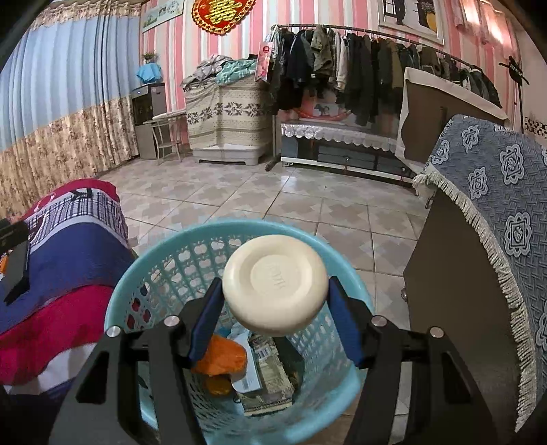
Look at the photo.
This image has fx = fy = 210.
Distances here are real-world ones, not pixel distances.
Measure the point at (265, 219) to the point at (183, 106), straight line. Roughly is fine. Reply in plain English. Measured in 3D, the distance from the point at (265, 219) to the point at (183, 106) is 207 centimetres.
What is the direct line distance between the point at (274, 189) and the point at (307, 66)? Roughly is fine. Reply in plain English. Taking depth into account, the point at (274, 189) and the point at (307, 66) are 102 centimetres apart.
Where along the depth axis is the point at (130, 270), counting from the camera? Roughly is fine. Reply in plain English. The estimated depth of the point at (130, 270) from the camera is 19 centimetres.
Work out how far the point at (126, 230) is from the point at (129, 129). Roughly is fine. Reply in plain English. The actual distance between the point at (126, 230) and the point at (129, 129) is close to 273 centimetres.
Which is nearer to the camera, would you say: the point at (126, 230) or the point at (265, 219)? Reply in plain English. Of the point at (265, 219) and the point at (126, 230), the one nearer the lens is the point at (126, 230).
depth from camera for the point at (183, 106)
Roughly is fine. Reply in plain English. From the viewpoint of this photo, the point at (183, 106) is 217 centimetres away.
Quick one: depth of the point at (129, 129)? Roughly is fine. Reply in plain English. The depth of the point at (129, 129) is 216 centimetres.
